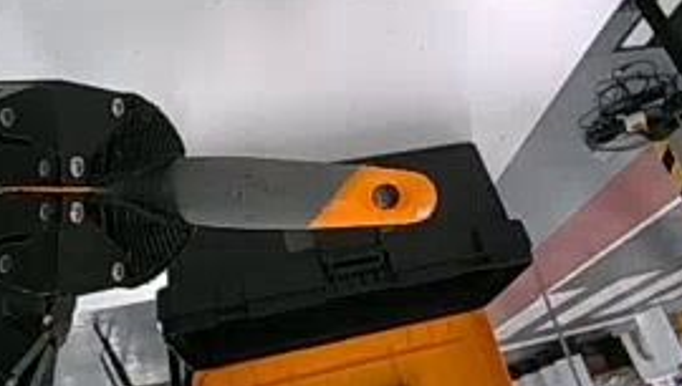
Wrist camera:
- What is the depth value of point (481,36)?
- Around 44.2 centimetres.
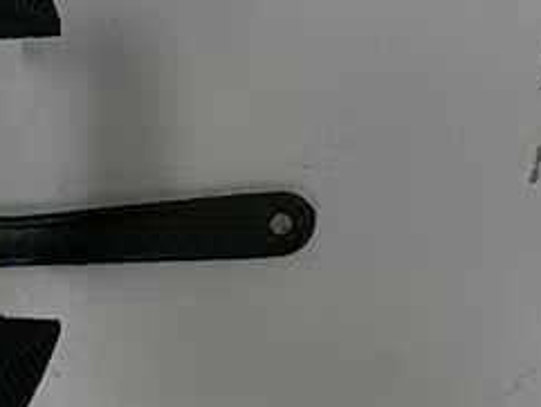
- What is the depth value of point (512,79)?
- Around 19.3 centimetres.
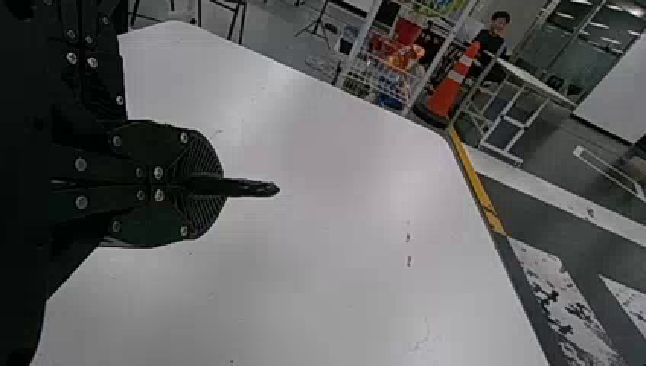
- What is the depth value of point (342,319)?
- Around 25.9 centimetres.
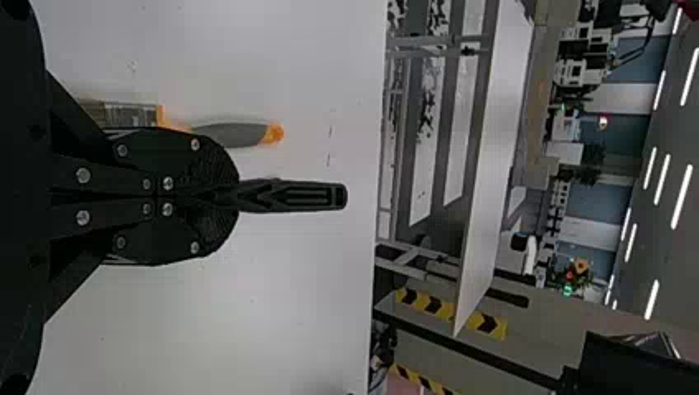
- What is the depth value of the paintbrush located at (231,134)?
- Around 33.3 centimetres.
